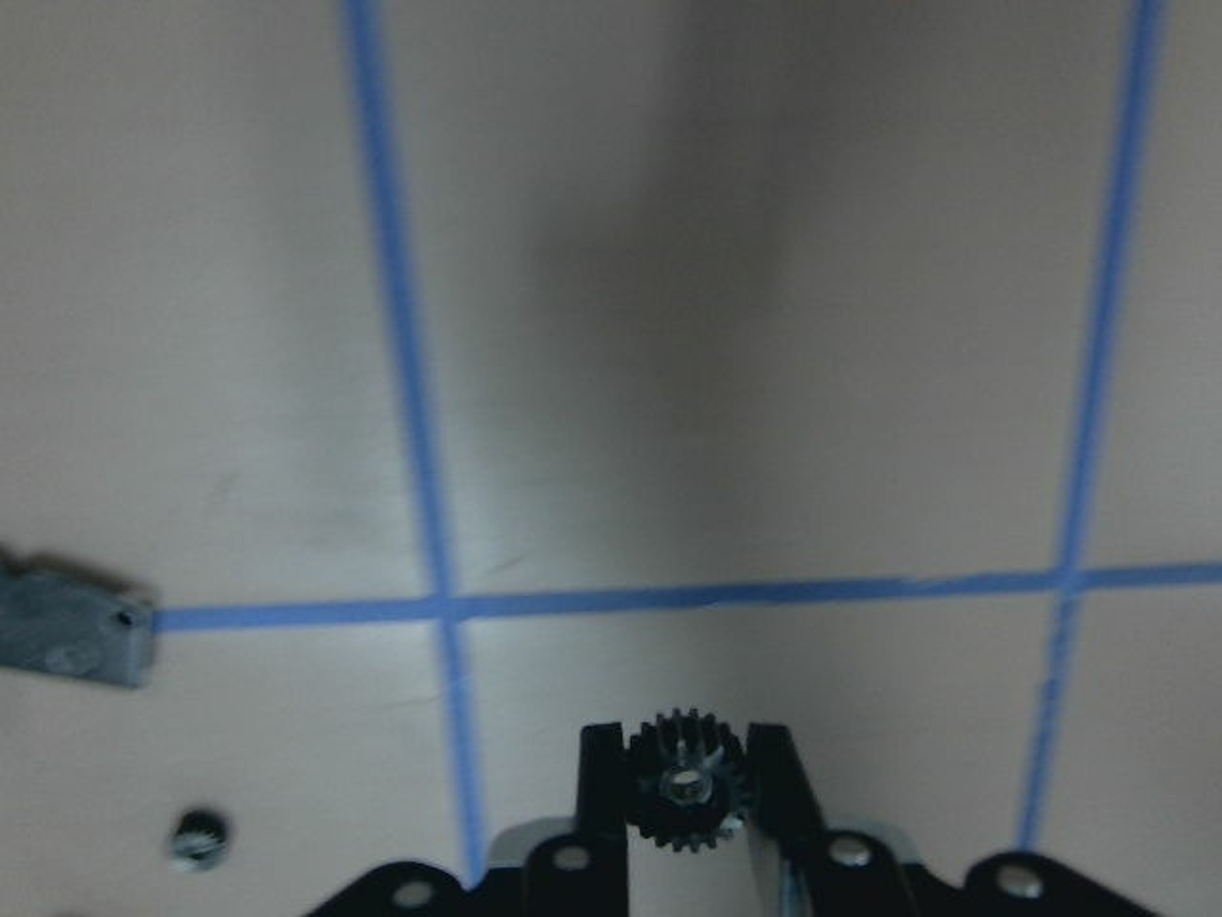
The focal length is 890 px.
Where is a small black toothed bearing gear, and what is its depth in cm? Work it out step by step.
Pixel: (690, 797)
Endpoints: (689, 713), (689, 849)
Apparent size = 849 - 713 = 136 px
Actual size: about 2.2 cm
Depth = focal length * actual size / apparent size = 890 * 2.2 / 136 = 14.4 cm
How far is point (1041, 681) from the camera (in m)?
0.362
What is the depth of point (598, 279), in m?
0.289
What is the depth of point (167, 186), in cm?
26.7
